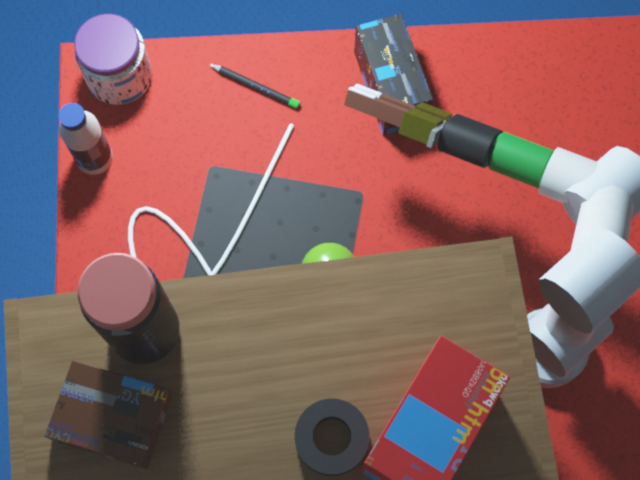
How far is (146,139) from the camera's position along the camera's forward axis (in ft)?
4.535

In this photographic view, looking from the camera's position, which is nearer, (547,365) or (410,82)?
(547,365)

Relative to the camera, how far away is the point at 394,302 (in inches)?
36.95

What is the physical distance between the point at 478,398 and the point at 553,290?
22.0 cm

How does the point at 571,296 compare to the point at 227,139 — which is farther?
the point at 227,139

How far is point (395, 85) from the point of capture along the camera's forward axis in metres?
1.324

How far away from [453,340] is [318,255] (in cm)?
36.9

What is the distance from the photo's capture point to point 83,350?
0.926 m

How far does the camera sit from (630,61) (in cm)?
141.5

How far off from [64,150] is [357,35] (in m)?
0.403

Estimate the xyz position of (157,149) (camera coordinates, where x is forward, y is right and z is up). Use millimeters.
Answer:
(1378, -209, 116)

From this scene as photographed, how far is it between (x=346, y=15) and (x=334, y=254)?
1272 millimetres

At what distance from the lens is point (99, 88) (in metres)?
1.350

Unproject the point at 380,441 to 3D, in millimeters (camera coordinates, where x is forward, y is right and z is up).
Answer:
(833, 47, -157)

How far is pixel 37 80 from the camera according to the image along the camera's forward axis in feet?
7.807

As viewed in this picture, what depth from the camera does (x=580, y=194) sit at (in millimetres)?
1114

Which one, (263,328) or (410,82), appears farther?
(410,82)
